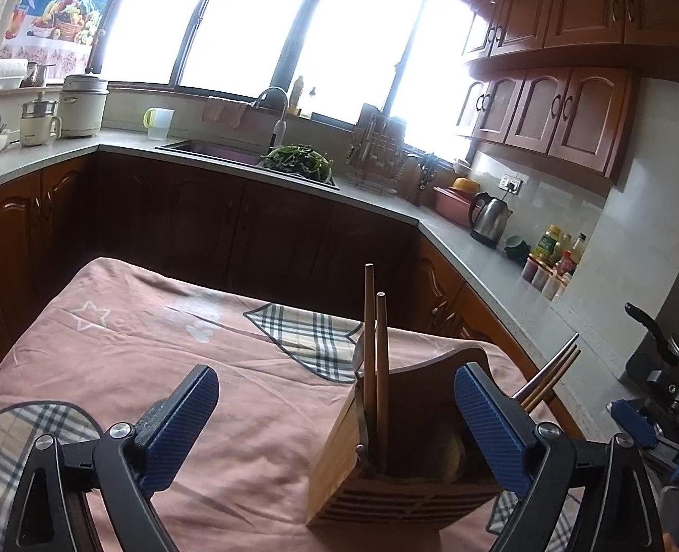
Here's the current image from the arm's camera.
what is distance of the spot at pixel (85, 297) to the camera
I'd say 0.324 metres.
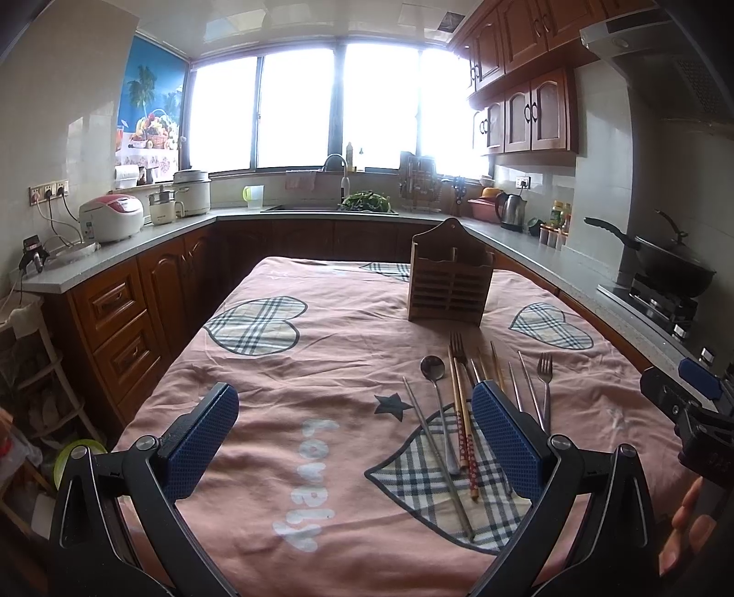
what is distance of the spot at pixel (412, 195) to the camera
I'd say 1.770 metres.
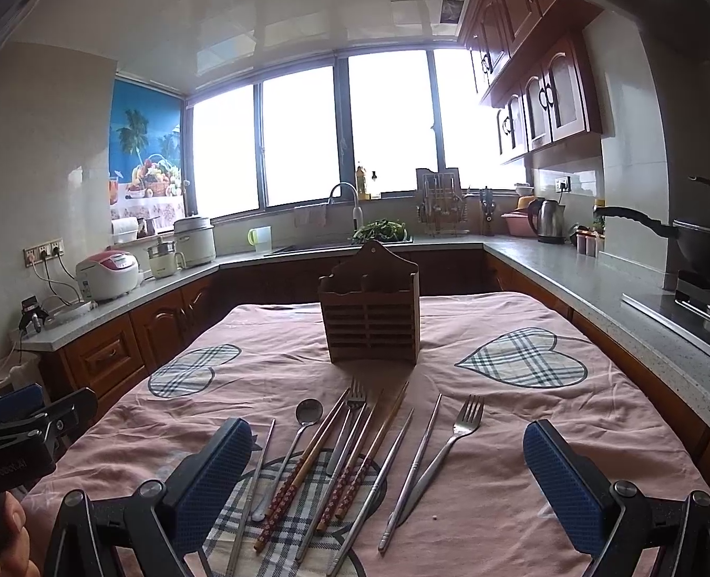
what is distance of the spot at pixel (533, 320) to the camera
I'd say 0.562 metres.
